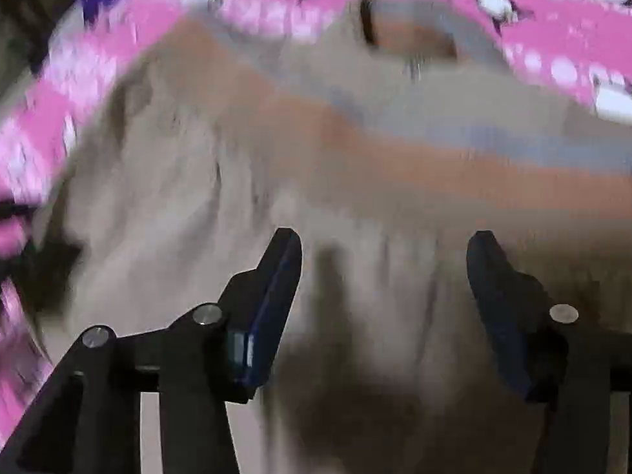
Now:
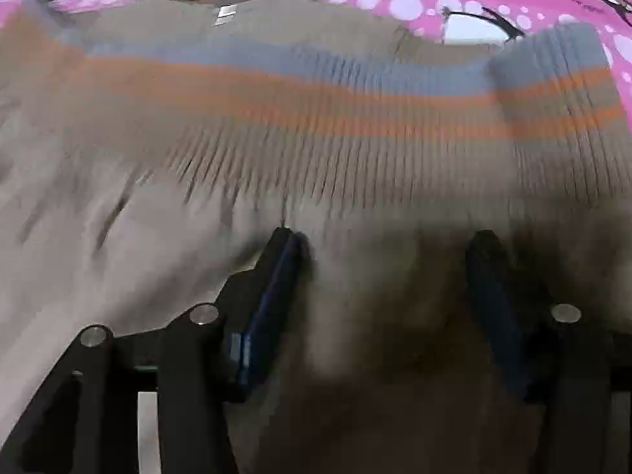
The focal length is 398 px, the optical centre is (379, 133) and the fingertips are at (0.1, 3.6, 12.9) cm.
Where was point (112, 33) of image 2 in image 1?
[299, 66]
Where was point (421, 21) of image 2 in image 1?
[577, 87]
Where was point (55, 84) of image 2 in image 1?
[238, 103]
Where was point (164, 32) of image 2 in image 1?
[359, 78]
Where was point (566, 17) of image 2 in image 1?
out of view
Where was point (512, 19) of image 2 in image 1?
out of view
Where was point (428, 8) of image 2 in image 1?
[582, 74]
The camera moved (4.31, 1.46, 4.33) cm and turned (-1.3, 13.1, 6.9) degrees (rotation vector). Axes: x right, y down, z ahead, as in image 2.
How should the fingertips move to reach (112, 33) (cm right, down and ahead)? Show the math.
Same point in image 1: (299, 66)
Lens distortion: too large to triangulate
Depth by eye ≈ 16.0 cm
Right of the camera ≈ -13.3 cm
Down from the camera ≈ -5.0 cm
Offset = (right, down, depth) - fingertips = (-13.3, -5.0, 16.0) - (0.1, 3.6, 12.9) = (-13.4, -8.6, 3.1) cm
Between the fingers? no
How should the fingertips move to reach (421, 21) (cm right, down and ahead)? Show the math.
Same point in image 1: (577, 87)
Lens distortion: too large to triangulate
Depth by eye ≈ 20.7 cm
Right of the camera ≈ 2.3 cm
Down from the camera ≈ -6.0 cm
Offset = (right, down, depth) - fingertips = (2.3, -6.0, 20.7) - (0.1, 3.6, 12.9) = (2.2, -9.6, 7.8) cm
Between the fingers? no
